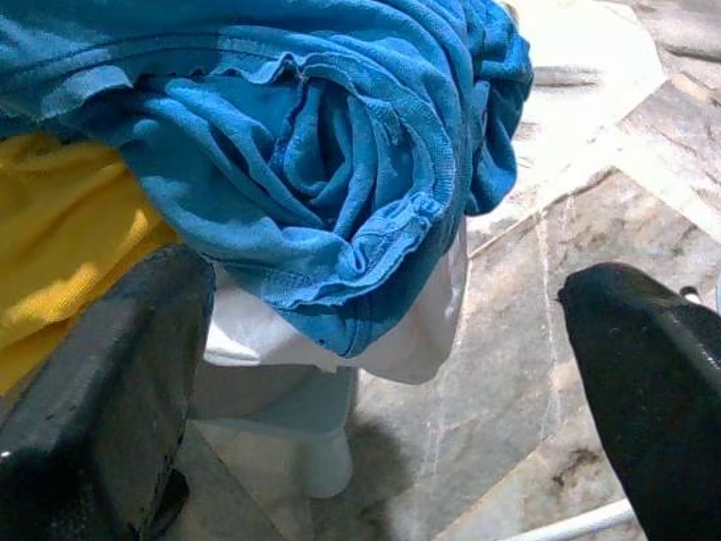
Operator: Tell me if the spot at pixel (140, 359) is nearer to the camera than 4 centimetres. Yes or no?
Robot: no
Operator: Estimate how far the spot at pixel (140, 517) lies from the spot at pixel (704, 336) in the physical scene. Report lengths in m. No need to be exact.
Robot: roughly 0.08 metres
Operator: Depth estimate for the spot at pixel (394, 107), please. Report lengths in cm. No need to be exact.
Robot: Somewhere near 22 centimetres.
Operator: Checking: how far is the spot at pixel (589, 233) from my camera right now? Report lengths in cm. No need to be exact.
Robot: The spot at pixel (589, 233) sits about 105 centimetres away.
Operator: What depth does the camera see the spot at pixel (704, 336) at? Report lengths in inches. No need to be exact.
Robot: Looks like 3 inches.
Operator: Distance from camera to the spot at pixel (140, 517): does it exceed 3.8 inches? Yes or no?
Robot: no
